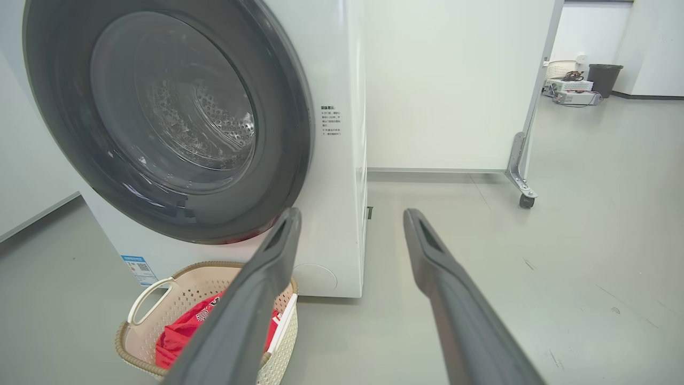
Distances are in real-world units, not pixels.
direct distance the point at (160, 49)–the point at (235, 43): 15.9 centimeters
